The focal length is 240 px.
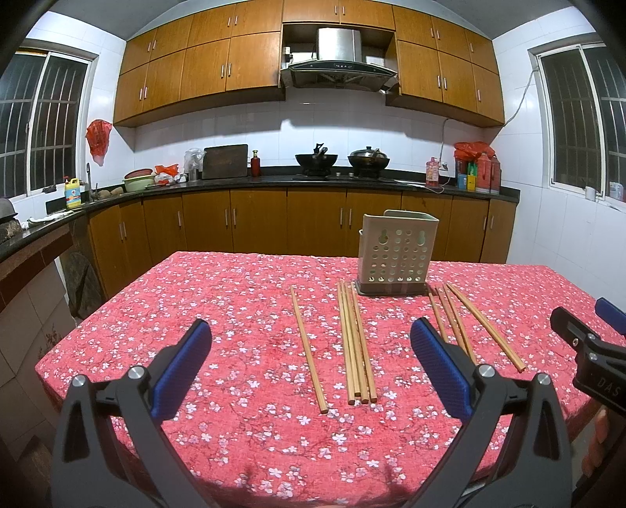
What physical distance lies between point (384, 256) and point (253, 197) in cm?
125.4

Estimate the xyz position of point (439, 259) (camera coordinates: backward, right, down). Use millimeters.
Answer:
(-1638, 959, 32)

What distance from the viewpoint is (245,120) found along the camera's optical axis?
181.2 cm

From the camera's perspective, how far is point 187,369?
81 millimetres

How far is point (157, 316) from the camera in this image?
1.047 feet

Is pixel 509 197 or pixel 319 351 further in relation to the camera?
pixel 509 197

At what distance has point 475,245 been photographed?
1601 mm

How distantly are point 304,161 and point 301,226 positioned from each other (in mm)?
491

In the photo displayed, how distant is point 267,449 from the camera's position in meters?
0.15

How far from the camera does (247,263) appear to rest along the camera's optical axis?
0.54m

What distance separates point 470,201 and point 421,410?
69.73 inches

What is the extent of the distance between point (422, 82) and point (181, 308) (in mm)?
2061

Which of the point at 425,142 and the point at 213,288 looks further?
the point at 425,142

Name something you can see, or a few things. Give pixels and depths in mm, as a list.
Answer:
- table [219,281]: 450 mm
- single chopstick [307,348]: 280 mm
- beige perforated utensil holder [395,252]: 387 mm

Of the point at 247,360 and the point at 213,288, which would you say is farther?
the point at 213,288

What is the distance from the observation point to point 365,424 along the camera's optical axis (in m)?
0.18

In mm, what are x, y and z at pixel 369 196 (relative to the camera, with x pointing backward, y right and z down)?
(-1486, 369, -375)

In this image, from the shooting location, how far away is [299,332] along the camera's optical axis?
316mm
